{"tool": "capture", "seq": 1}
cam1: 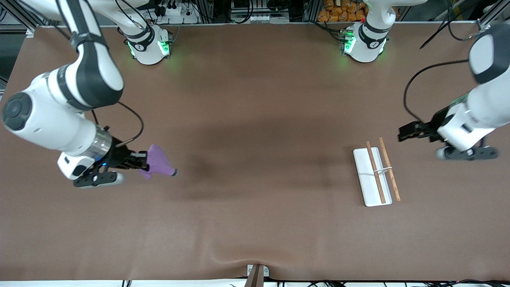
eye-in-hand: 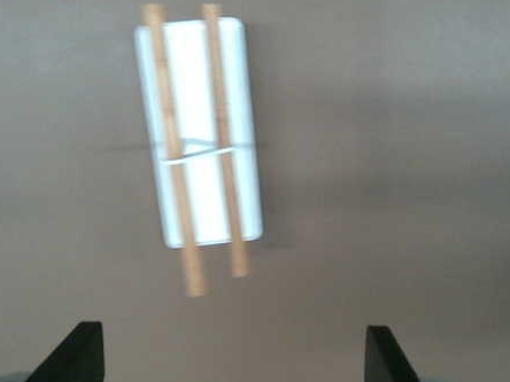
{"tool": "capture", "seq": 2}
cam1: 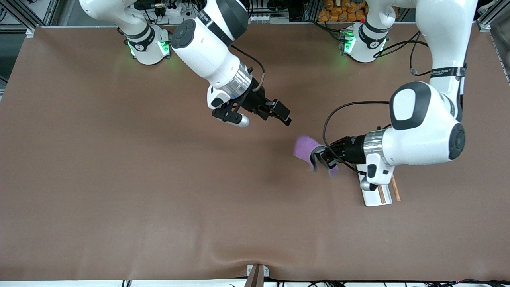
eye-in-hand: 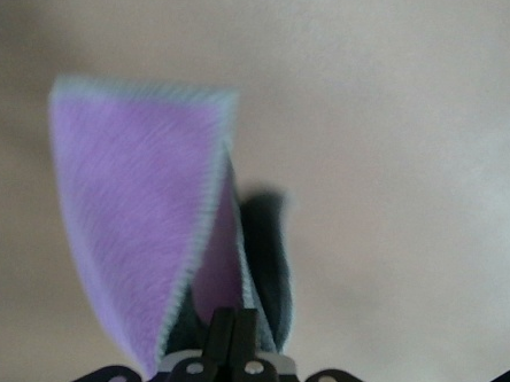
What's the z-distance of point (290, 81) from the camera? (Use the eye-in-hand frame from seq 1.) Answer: I'd estimate 18.8 inches.
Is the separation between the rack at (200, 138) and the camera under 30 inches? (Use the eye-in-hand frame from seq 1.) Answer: yep
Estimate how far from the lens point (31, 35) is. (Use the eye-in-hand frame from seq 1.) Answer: Around 17.7 inches.
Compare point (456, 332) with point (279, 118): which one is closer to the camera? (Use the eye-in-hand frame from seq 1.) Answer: That's point (279, 118).
